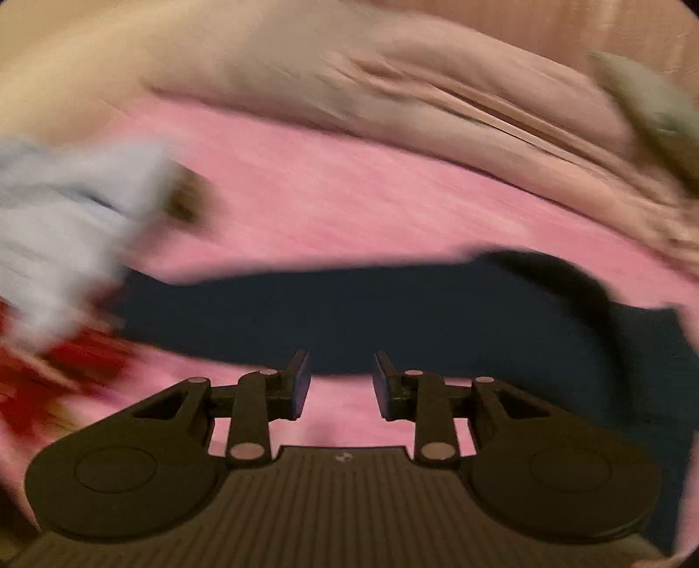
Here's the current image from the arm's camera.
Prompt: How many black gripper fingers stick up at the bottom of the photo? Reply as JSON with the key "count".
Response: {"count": 2}

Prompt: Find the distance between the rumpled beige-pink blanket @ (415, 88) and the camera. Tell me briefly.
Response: The camera is separated from the rumpled beige-pink blanket @ (415, 88) by 18.0 in.

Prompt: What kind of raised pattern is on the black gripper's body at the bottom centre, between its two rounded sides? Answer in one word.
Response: Ridges

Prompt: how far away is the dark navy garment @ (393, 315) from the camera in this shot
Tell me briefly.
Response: From the viewpoint of this photo, the dark navy garment @ (393, 315) is 13.2 in away.

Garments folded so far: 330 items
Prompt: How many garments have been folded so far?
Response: So far, 330 items have been folded.

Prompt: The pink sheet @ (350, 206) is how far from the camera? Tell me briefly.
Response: The pink sheet @ (350, 206) is at a depth of 17.3 in.

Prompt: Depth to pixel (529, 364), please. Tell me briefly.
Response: From where the picture was taken, pixel (529, 364) is about 11.9 in away.

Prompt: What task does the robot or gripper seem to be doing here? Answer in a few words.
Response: Handling clothes on a bed

